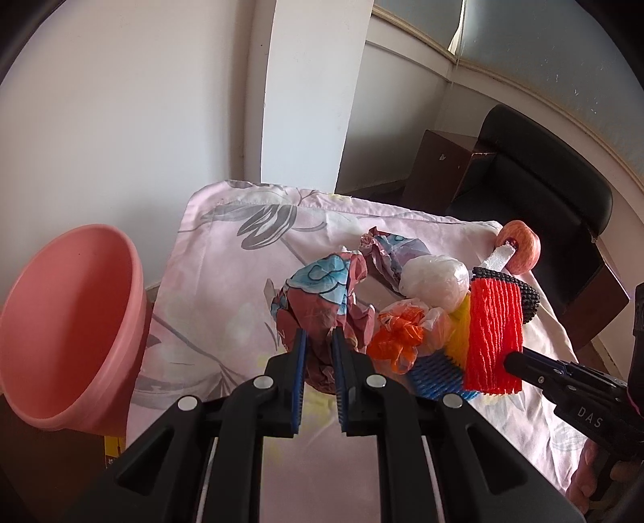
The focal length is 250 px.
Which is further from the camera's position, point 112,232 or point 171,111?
point 171,111

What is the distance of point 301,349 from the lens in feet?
0.341

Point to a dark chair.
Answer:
(543, 173)

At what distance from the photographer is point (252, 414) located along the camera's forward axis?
6.4 cm

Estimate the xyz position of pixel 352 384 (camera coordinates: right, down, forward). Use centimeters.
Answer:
(1.1, 3.9, 7.9)

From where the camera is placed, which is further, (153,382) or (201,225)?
(201,225)

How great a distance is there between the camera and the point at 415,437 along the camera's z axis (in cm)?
5.3

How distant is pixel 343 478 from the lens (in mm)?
123

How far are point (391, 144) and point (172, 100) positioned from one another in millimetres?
1131

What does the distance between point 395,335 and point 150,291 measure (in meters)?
0.785

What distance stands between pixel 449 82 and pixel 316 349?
1.678 m

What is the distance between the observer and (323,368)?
0.125 meters

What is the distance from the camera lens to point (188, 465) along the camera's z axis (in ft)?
0.145

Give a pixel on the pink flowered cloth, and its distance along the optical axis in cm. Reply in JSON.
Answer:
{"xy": [226, 262], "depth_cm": 23.4}

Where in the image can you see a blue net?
[435, 370]

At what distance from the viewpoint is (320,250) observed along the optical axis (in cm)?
26.6

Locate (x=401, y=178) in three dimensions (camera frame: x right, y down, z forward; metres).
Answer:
(0.522, -0.612, 1.470)

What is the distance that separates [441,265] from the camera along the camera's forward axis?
0.187 metres

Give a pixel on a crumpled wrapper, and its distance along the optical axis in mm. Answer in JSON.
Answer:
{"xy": [318, 298], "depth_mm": 130}

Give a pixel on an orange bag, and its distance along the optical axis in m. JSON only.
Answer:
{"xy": [399, 334], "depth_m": 0.169}

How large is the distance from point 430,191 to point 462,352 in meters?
0.722

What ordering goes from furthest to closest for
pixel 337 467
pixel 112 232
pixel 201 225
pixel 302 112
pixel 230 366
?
1. pixel 302 112
2. pixel 201 225
3. pixel 112 232
4. pixel 230 366
5. pixel 337 467

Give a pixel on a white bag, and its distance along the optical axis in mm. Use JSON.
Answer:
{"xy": [435, 282], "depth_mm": 188}
